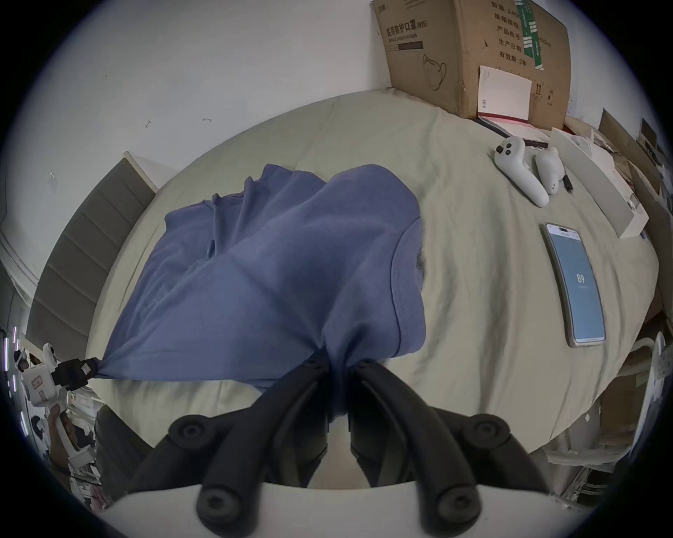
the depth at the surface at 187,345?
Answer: Approximately 0.171m.
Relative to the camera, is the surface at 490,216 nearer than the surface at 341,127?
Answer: Yes.
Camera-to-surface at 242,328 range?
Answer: Approximately 0.168m.
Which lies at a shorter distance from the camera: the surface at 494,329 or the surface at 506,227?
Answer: The surface at 494,329.
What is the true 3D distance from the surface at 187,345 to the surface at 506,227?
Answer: Approximately 0.381m.
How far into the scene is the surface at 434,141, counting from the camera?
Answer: Approximately 0.283m.
